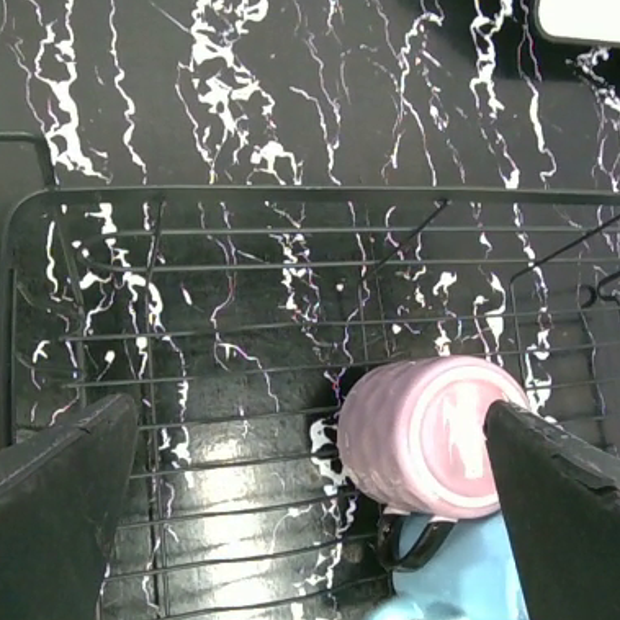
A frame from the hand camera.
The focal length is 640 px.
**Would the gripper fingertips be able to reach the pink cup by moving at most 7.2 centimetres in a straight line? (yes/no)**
No.

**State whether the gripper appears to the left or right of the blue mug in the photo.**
Left.

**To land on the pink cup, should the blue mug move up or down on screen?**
Up.

